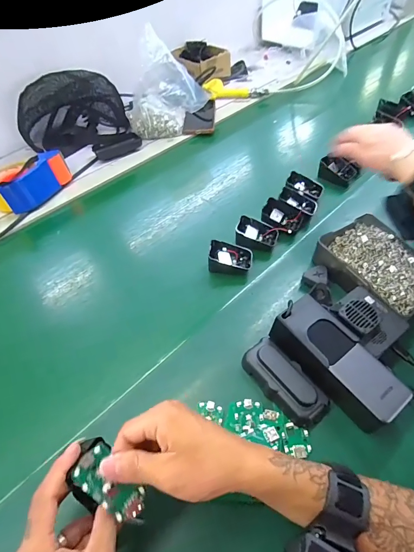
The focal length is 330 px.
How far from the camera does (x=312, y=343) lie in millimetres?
382

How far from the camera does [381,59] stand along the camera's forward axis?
4.343 feet

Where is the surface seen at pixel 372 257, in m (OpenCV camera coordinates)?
(0.245, -0.027, 0.494)

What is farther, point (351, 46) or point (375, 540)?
point (351, 46)

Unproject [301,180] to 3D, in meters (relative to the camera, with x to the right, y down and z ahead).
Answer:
(0.181, -0.183, 0.637)

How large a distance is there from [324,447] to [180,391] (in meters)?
0.172

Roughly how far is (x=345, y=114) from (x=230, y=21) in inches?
20.94

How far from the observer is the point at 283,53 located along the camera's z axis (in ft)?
3.663

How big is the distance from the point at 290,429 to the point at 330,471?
9.2cm

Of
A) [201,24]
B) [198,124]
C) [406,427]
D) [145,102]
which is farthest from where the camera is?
[201,24]

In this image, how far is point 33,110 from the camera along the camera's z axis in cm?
73.3

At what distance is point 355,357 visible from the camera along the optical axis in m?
0.378

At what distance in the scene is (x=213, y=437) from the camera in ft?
0.896

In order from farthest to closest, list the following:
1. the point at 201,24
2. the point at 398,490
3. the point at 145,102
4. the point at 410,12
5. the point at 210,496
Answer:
1. the point at 410,12
2. the point at 201,24
3. the point at 145,102
4. the point at 398,490
5. the point at 210,496

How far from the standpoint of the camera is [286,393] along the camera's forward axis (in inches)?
14.78

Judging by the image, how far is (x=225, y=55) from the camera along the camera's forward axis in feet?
3.141

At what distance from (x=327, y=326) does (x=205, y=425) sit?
0.644 feet

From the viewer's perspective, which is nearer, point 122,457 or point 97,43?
point 122,457

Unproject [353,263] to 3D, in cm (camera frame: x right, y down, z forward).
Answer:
(21.3, -1.8, 48.6)

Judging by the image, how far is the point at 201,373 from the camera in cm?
42.5

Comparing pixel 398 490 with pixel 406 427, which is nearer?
pixel 398 490

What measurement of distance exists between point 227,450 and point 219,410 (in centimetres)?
12.0

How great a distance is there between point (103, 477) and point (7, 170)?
633mm
